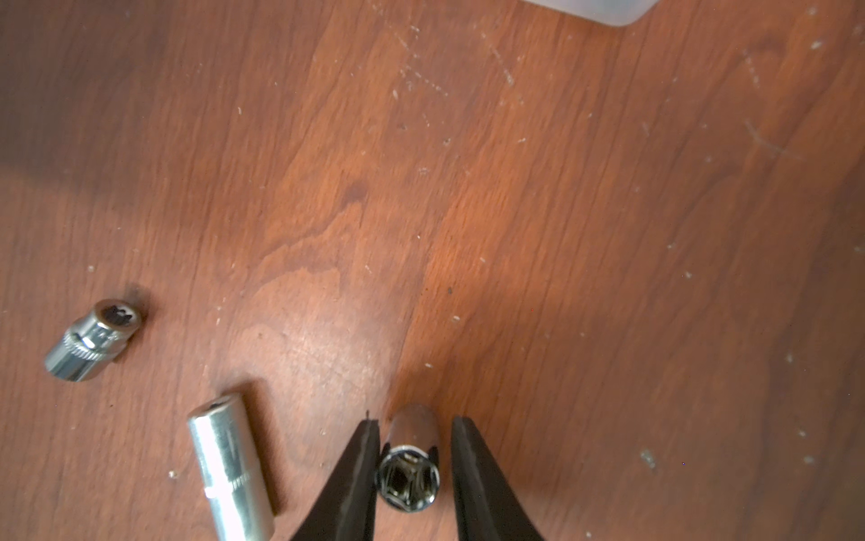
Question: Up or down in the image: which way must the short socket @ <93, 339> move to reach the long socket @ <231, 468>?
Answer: down

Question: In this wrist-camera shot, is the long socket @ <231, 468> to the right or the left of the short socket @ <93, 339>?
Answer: right

